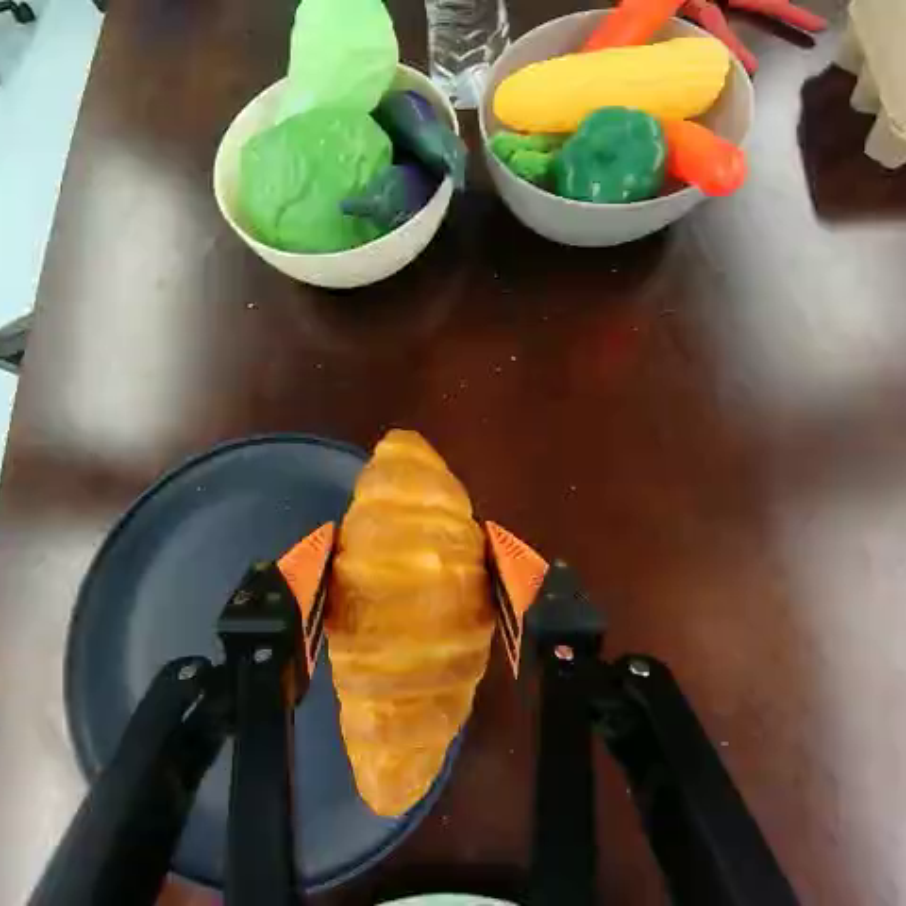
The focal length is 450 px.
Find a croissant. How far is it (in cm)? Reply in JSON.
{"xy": [410, 652], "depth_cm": 15.4}
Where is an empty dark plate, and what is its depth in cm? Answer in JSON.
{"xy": [178, 548], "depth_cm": 30.3}
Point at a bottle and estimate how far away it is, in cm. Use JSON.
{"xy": [463, 40], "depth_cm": 36.3}
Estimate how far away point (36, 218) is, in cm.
142.7
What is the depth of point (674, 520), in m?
0.270
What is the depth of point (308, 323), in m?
0.339
